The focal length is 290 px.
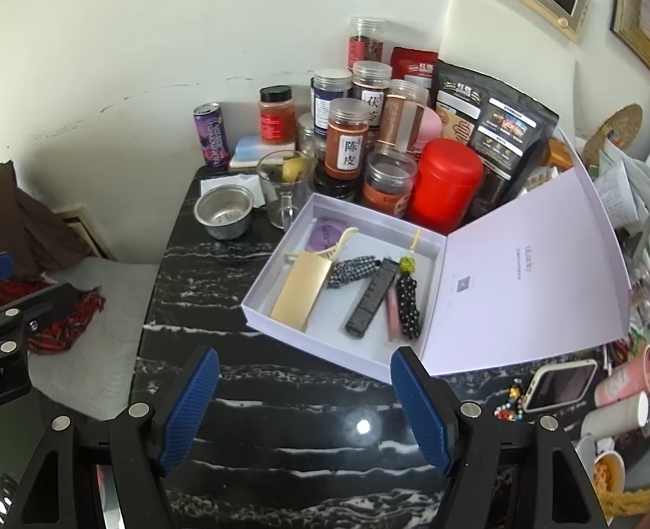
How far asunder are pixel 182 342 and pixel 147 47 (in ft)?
1.775

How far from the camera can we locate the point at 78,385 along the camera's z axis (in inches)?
20.59

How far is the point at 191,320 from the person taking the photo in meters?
0.382

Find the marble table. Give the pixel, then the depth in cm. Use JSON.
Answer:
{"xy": [264, 470], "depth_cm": 27.4}

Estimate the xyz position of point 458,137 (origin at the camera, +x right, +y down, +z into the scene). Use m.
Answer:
(0.235, -0.219, 0.441)

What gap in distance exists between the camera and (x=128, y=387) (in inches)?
21.80

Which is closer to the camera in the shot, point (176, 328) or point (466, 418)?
point (466, 418)

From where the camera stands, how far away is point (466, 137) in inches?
16.87

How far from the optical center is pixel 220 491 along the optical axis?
0.825 ft

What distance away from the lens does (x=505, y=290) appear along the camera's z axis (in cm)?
25.7

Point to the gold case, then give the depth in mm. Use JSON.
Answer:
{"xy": [302, 291], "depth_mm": 359}

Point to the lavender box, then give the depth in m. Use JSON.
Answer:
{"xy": [335, 355], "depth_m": 0.334}

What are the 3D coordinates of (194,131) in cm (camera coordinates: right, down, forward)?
(-27.4, -28.7, 53.9)

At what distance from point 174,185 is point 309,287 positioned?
50.8 cm

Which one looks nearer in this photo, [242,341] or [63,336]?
[242,341]

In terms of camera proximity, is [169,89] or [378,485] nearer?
[378,485]

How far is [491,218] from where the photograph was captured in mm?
341

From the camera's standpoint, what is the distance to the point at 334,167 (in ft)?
1.415

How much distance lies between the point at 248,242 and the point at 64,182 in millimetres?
659

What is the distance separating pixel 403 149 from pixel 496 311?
25.5cm
